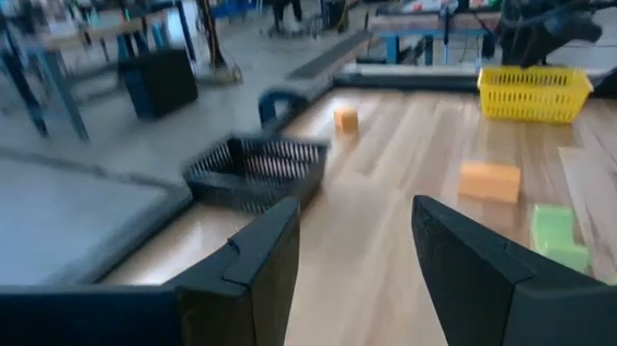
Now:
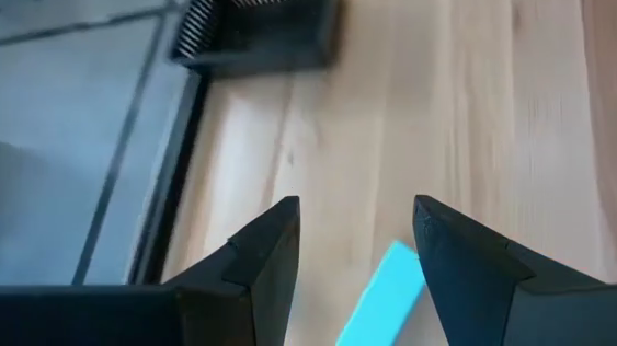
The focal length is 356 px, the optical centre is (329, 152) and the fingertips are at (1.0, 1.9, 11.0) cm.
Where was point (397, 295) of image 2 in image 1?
out of view
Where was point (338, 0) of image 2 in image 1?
[316, 184]
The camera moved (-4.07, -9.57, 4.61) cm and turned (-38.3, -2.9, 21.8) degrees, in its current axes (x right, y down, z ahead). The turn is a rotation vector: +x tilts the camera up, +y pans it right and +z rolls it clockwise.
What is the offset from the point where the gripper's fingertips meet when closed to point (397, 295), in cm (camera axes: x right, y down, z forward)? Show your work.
Same point in image 1: out of view, so can't triangulate
Depth by eye ≈ 21.8 cm
Right of the camera = (x - centre x) * depth / focal length = (397 - 329) * 21.8 / 356 = 4.2 cm
Down from the camera = (y - centre y) * depth / focal length = (295 - 152) * 21.8 / 356 = 8.8 cm
From the fingertips = (right, down, depth) - fingertips = (4.2, 8.8, 21.8) - (1.0, 1.9, 11.0) = (3.2, 6.9, 10.8) cm
Between the fingers? no
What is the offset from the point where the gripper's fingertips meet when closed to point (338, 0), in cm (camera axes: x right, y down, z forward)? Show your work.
Same point in image 1: (316, 184)
Lens distortion: small
Corrected for the turn = (316, 184) rotated by (38.3, 2.9, -21.8) degrees = (297, -74)
Disparity in y = -74 - 0 = -74 px
Pixels from centre = -74 - 152 = -226 px
Depth = (focal length * move down - pixels from centre * move ahead) / disparity = (356 * (-9.57) - (-226) * 4.61) / (-74) = (-3406.92 - (-1041.86)) / (-74) = -2365.06 / (-74) = 32.0 cm
Right of the camera = (x - centre x) * depth / focal length = (338 - 329) * 32.0 / 356 = 0.8 cm
Down from the camera = (y - centre y) * depth / focal length = (0 - 152) * 32.0 / 356 = -13.7 cm
From the fingertips = (right, down, depth) - fingertips = (0.8, -13.7, 32.0) - (1.0, 1.9, 11.0) = (-0.2, -15.6, 21.0) cm
Between the fingers? no
